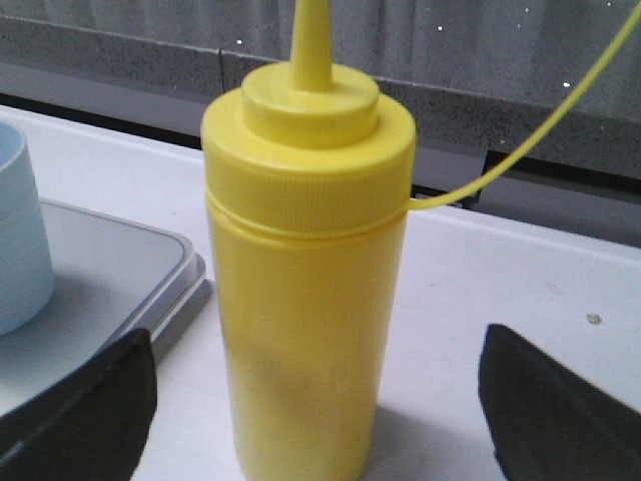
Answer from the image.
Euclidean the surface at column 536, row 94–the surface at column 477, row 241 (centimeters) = 11.1
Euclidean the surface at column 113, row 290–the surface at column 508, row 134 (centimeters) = 27.8
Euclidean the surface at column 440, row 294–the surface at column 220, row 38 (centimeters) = 28.6
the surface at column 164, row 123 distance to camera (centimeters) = 48.1
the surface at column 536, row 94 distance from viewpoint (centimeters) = 35.1
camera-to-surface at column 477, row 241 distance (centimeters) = 36.9
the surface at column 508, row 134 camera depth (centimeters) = 35.3
